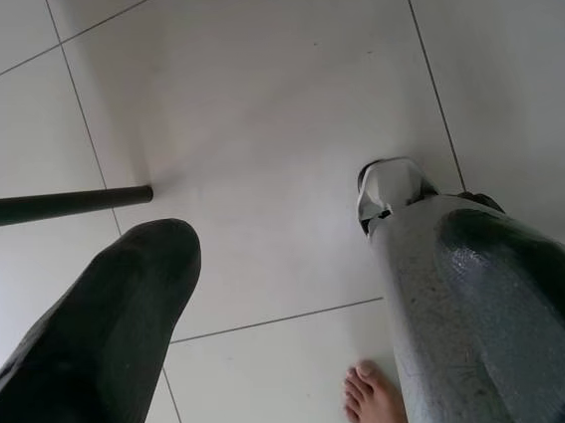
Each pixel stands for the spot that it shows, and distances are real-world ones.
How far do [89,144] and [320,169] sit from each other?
15.55 inches

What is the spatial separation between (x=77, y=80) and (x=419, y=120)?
0.556 metres

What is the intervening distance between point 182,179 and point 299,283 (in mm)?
249

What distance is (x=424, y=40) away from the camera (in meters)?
0.535

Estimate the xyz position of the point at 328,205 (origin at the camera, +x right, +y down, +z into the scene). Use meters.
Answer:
(0.068, -0.009, 0.597)

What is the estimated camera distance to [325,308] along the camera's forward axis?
2.086 ft

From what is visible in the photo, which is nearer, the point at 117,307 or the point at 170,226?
the point at 117,307

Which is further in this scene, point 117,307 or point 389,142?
point 389,142

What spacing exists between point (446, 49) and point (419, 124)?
106 mm

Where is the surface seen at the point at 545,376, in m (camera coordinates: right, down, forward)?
(0.043, 0.027, 0.065)

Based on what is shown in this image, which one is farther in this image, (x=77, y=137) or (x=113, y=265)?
(x=77, y=137)

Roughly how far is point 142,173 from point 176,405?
0.423 metres

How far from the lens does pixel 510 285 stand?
72mm

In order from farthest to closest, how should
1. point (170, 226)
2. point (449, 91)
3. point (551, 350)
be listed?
point (449, 91) > point (170, 226) > point (551, 350)

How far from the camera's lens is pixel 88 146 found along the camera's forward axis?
2.219 feet

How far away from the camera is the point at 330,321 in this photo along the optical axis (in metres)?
0.634

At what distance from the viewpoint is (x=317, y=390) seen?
2.162 feet

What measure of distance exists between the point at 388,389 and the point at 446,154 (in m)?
0.362

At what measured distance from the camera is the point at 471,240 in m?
0.086

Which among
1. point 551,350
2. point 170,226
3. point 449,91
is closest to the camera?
point 551,350

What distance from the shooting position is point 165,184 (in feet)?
2.144

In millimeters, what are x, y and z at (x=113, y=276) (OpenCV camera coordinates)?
(-29, 11, 69)

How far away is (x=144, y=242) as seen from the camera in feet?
0.269
